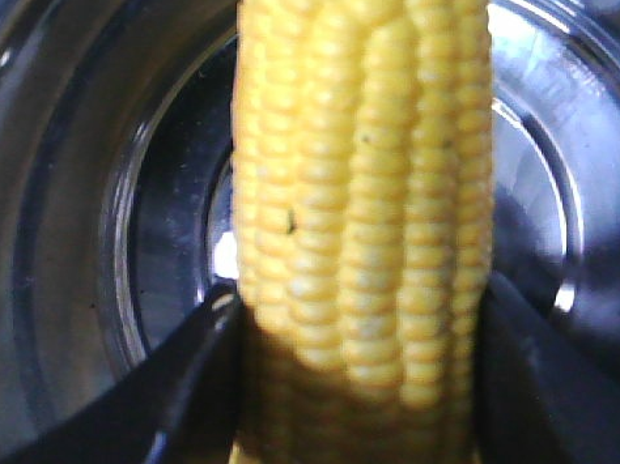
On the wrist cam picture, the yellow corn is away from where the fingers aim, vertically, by 41 mm up.
